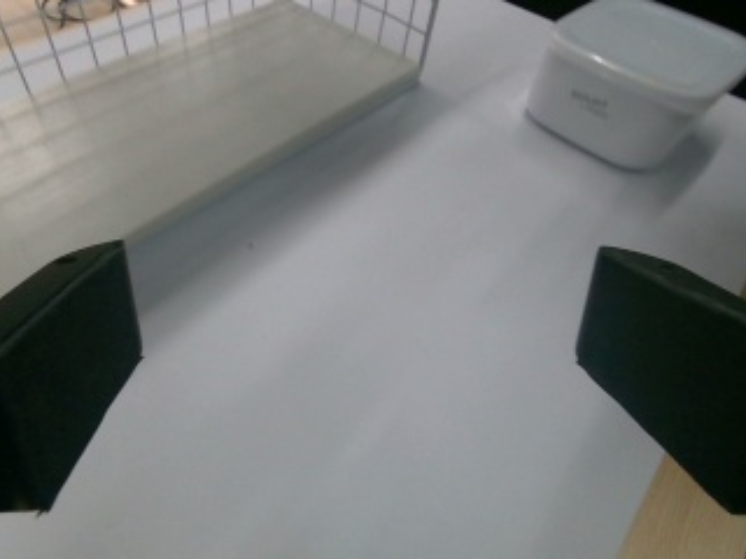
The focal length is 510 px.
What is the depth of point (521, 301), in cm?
27.6
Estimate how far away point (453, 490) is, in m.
0.21
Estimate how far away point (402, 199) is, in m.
0.32
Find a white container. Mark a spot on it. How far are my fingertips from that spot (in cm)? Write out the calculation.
Where the fingertips would meet: pixel (369, 288), depth ≈ 11.2 cm
White container: pixel (635, 80), depth ≈ 31.3 cm
Forward = object depth - fingertip depth = 31.3 - 11.2 = 20.1 cm
Right of the fingertips ≈ 18.4 cm
Down from the fingertips ≈ -12.6 cm
Distance = sqrt(forward^2 + right^2 + down^2) = sqrt(20.1^2 + 18.4^2 + (-12.6)^2) = 30.0 cm
